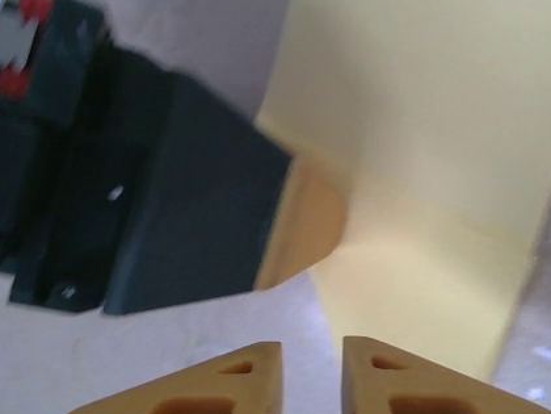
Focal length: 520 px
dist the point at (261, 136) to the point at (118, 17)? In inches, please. 5.6in
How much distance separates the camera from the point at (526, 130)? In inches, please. 5.1in
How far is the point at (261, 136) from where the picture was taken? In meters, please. 0.125m
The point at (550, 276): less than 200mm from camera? Yes
